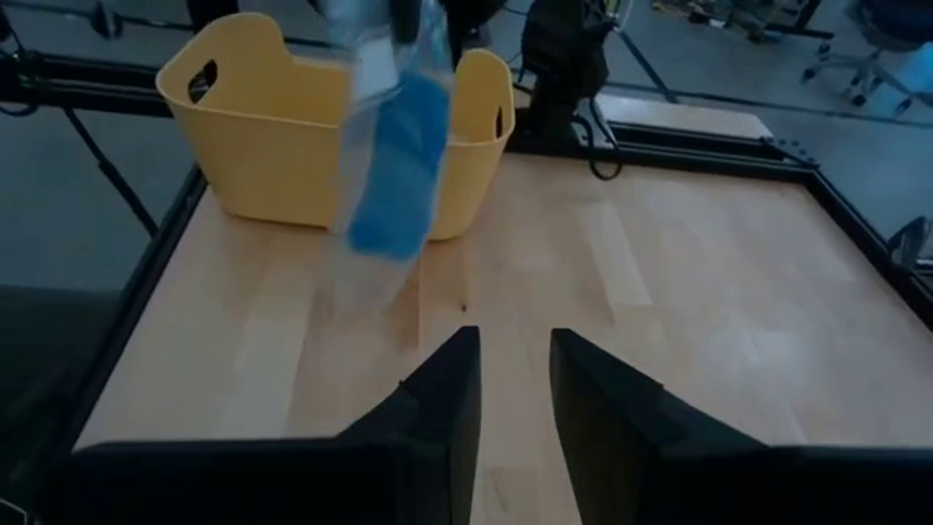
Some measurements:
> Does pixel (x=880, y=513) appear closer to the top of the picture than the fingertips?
no
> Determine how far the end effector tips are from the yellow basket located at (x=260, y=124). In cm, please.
30.2 centimeters
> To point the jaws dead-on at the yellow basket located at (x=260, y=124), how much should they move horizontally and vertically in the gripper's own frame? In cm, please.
left by 16.2 centimeters; up by 3.2 centimeters
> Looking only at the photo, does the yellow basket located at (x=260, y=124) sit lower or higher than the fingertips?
higher
